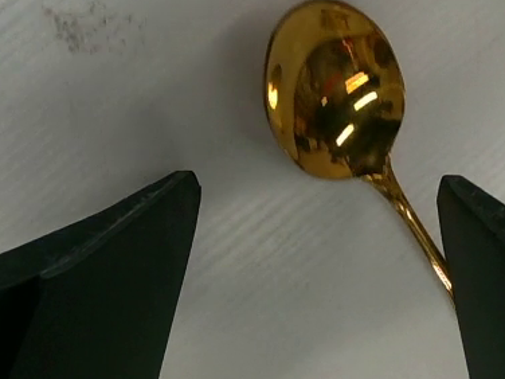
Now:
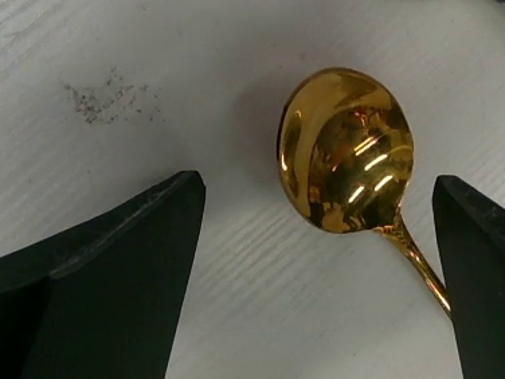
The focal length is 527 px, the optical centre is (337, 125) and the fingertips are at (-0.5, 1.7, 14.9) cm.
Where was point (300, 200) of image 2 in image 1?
[286, 137]
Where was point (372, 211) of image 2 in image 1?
[361, 155]
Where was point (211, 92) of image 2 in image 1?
[198, 25]
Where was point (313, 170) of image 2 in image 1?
[299, 96]
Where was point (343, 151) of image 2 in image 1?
[332, 84]
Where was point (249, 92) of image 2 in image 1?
[237, 27]
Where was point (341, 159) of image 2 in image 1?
[330, 93]
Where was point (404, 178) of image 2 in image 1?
[395, 122]
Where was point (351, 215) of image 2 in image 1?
[338, 156]
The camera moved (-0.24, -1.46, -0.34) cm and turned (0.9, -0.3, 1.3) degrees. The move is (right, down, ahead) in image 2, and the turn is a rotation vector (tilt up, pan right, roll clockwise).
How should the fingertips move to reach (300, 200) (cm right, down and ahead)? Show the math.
Match in image 1: (286, 137)
Lens distortion: small
With the camera's turn undone = (286, 137) rotated by (-0.9, 0.3, -1.3) degrees = (289, 146)
Shift in y = 146 - 200 = -54 px
Pixels from centre = 146 - 125 = 21 px
Depth = (focal length * move down - pixels from centre * move ahead) / shift = (527 * (-1.46) - 21 * (-0.34)) / (-54) = (-769.42 - (-7.14)) / (-54) = -762.28 / (-54) = 14.1 cm
Right of the camera = (x - centre x) * depth / focal length = (300 - 337) * 14.1 / 527 = -1.0 cm
Down from the camera = (y - centre y) * depth / focal length = (200 - 125) * 14.1 / 527 = 2.0 cm
Offset = (right, down, depth) - fingertips = (-1.0, 2.0, 14.1) - (-0.5, 1.7, 14.9) = (-0.5, 0.3, -0.8) cm
If I closed now, would that point be between the fingertips? yes
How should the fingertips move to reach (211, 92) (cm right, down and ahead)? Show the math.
Match in image 1: (198, 25)
Lens distortion: small
With the camera's turn undone = (198, 25) rotated by (-0.9, 0.3, -1.3) degrees = (199, 37)
Shift in y = 37 - 92 = -55 px
Pixels from centre = 37 - 125 = -88 px
Depth = (focal length * move down - pixels from centre * move ahead) / shift = (527 * (-1.46) - (-88) * (-0.34)) / (-55) = (-769.42 - 29.92) / (-55) = -799.34 / (-55) = 14.5 cm
Right of the camera = (x - centre x) * depth / focal length = (211 - 337) * 14.5 / 527 = -3.5 cm
Down from the camera = (y - centre y) * depth / focal length = (92 - 125) * 14.5 / 527 = -0.9 cm
Offset = (right, down, depth) - fingertips = (-3.5, -0.9, 14.5) - (-0.5, 1.7, 14.9) = (-3.0, -2.6, -0.4) cm
If I closed now, would that point be between the fingertips? no
